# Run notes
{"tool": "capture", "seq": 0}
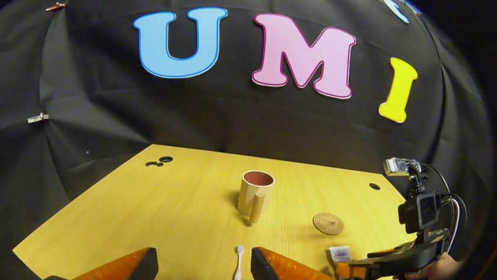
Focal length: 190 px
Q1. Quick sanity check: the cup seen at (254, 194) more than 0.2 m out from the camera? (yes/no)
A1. Yes

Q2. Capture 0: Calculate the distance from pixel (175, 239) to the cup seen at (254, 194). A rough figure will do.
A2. About 0.21 m

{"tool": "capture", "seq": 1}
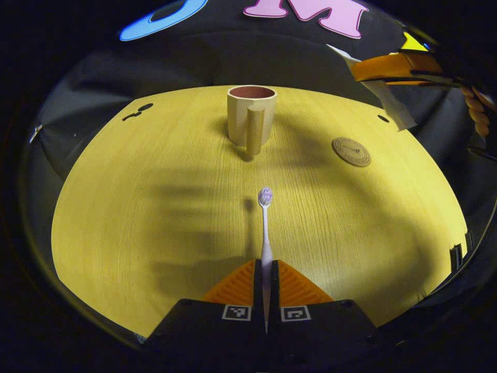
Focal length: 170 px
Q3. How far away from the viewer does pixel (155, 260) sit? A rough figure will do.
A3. About 0.16 m

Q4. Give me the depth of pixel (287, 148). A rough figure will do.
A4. About 0.28 m

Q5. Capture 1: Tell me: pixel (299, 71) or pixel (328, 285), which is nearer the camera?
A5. Pixel (328, 285)

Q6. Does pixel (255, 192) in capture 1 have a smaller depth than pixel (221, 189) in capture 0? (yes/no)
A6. Yes

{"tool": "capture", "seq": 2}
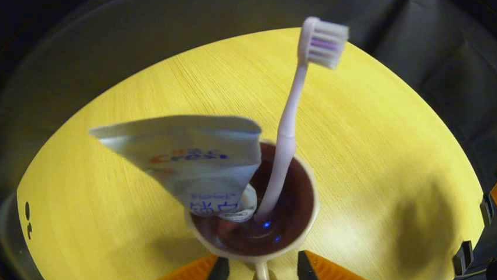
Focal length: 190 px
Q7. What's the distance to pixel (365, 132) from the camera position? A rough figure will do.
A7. About 0.22 m

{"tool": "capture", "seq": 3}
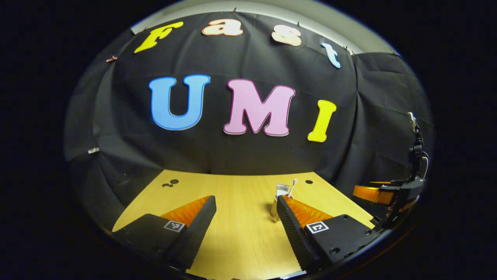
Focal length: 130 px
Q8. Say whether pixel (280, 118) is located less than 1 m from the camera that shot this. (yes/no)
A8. Yes

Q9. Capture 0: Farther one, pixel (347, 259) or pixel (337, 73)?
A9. Pixel (337, 73)

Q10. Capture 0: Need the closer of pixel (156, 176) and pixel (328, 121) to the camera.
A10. Pixel (156, 176)

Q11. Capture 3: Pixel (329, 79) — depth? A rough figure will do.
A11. About 0.56 m

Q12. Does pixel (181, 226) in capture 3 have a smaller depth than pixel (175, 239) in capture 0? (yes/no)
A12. Yes

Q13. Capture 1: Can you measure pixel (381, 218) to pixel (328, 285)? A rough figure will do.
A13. About 0.15 m

